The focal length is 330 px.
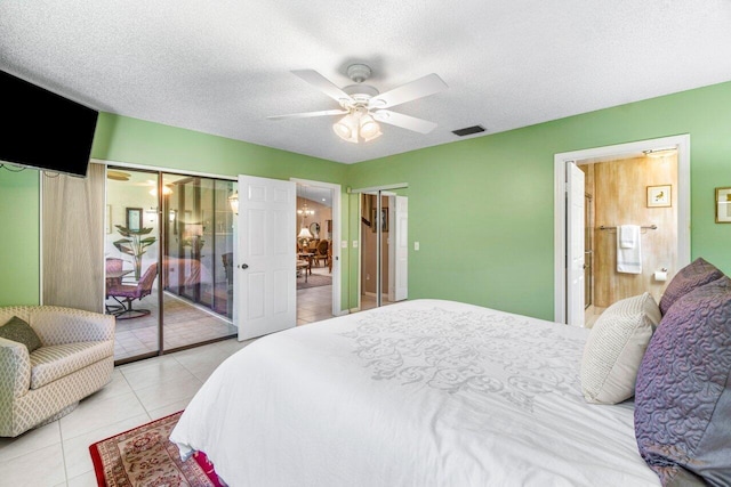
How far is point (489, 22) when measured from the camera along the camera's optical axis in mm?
1736

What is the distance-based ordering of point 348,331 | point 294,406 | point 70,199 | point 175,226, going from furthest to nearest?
point 175,226 → point 70,199 → point 348,331 → point 294,406

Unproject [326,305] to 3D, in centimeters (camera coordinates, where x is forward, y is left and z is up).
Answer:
(594, 72, -113)

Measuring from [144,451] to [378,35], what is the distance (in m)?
2.79

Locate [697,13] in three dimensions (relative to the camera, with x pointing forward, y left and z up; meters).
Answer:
(1.66, -1.70, 1.18)

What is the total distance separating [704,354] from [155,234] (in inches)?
165

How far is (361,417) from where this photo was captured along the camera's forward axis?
1085 mm

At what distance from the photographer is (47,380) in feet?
7.03

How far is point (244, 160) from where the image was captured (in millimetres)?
4000

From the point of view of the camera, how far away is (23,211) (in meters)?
2.66

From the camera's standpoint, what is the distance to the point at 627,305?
1297 mm

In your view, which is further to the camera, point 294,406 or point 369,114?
point 369,114

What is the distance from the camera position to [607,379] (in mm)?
1076

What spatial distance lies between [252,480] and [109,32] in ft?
7.99

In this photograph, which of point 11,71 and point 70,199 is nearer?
point 11,71

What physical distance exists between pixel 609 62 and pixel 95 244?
14.5 ft

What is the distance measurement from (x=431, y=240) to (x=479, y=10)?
2.82 meters

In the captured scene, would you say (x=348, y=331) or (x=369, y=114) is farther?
(x=369, y=114)

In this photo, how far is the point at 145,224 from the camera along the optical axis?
3.52 m

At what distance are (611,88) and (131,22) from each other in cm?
323

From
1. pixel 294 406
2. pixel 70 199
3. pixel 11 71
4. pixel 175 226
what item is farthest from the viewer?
pixel 175 226

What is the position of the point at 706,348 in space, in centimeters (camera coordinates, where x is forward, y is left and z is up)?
(77, -81, -25)

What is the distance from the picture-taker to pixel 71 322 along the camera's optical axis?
8.59 ft
